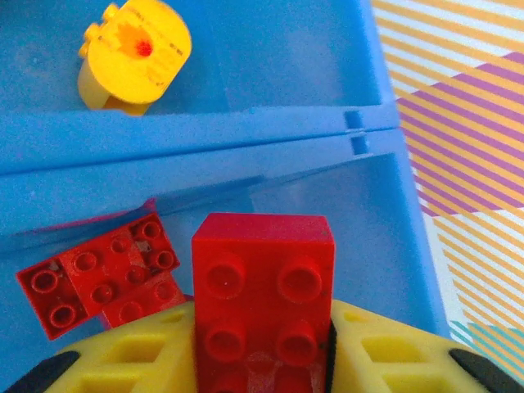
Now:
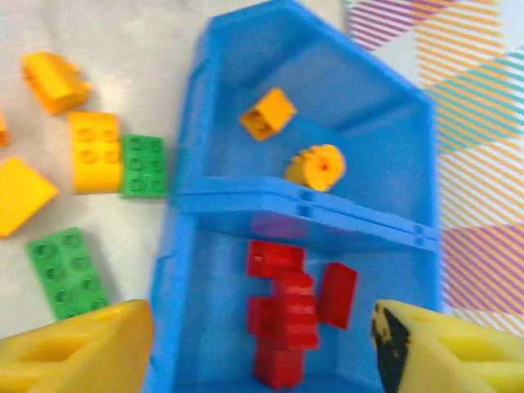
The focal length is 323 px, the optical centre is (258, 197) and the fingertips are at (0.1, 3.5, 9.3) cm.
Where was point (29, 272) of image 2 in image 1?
out of view
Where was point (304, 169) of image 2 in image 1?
[91, 64]
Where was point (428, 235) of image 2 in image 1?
[374, 124]
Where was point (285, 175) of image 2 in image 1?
[79, 92]
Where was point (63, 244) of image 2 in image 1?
out of view
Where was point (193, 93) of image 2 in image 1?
out of view
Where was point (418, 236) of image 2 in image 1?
[354, 134]
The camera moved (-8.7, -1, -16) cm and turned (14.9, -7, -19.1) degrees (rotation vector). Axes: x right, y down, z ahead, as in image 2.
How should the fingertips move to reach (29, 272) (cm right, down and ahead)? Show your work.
Match in image 1: out of view, so can't triangulate
Estimated depth ≈ 21.5 cm
Right of the camera ≈ -15.5 cm
Down from the camera ≈ 5.1 cm
From the fingertips = (right, down, depth) - fingertips = (-15.5, 5.1, 21.5) - (0.1, 3.5, 9.3) = (-15.6, 1.6, 12.2) cm
Would closing now pinch that exact spot? no
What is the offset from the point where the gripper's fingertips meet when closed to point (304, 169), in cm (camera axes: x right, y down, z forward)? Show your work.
Match in image 1: (91, 64)
Lens distortion: small
With the camera's turn undone = (91, 64) rotated by (-14.9, 7, 19.1) degrees = (181, 122)
Parallax in x = 181 - 304 = -123 px
Pixels from centre = 181 - 258 = -77 px
Depth = (focal length * move right - pixels from centre * move ahead) / parallax = (323 * (-8.7) - (-77) * (-16)) / (-123) = (-2810.1 - 1232) / (-123) = -4042.1 / (-123) = 32.9 cm
Right of the camera = (x - centre x) * depth / focal length = (304 - 258) * 32.9 / 323 = 4.7 cm
Down from the camera = (y - centre y) * depth / focal length = (169 - 197) * 32.9 / 323 = -2.9 cm
From the fingertips = (right, down, depth) - fingertips = (4.7, -2.9, 32.9) - (0.1, 3.5, 9.3) = (4.6, -6.4, 23.6) cm
Would closing now pinch that exact spot? no
